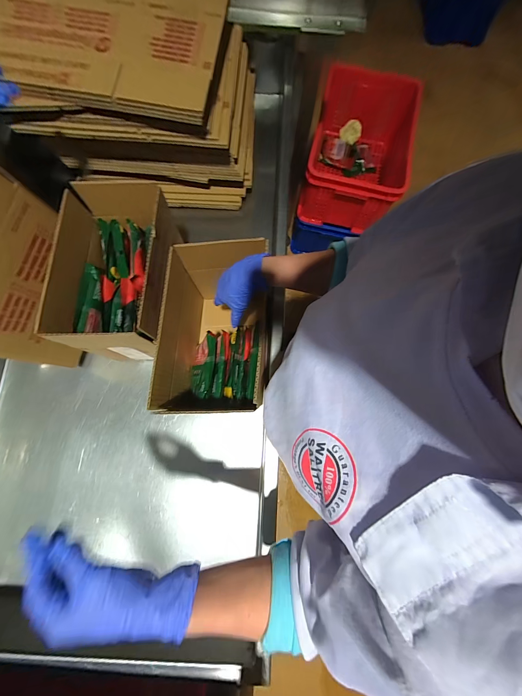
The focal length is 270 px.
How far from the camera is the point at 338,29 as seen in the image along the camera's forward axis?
23.49 inches

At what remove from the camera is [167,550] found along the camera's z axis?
0.543m

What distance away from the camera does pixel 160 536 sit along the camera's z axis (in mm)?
555

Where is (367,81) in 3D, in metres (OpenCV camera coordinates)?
(0.374, -0.936, 0.950)

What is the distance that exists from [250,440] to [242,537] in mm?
191

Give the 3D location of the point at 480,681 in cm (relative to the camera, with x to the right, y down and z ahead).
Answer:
(10.1, 15.4, 12.4)

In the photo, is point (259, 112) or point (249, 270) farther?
point (259, 112)

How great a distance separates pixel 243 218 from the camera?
76.3 cm

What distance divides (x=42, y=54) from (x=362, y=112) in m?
1.111

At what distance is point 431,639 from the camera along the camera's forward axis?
0.470 feet

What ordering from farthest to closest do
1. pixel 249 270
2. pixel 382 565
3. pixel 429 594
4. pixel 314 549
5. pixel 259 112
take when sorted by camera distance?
pixel 259 112 > pixel 249 270 > pixel 314 549 > pixel 382 565 > pixel 429 594

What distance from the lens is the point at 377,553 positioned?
17.7 cm

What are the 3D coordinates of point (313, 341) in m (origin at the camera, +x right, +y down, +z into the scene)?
(0.055, -0.007, 0.280)

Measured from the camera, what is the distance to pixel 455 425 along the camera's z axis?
15.8 centimetres

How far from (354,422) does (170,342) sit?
1.228ft

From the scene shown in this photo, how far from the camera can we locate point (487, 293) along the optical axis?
0.146 m

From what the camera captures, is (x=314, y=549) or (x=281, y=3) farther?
(x=281, y=3)

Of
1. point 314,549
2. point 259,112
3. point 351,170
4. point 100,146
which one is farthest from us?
point 351,170

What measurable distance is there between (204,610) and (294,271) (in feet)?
1.352

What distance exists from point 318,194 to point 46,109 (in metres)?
0.856

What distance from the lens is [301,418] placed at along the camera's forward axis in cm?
26.6

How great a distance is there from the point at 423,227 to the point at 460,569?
0.791ft

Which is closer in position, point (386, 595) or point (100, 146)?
point (386, 595)
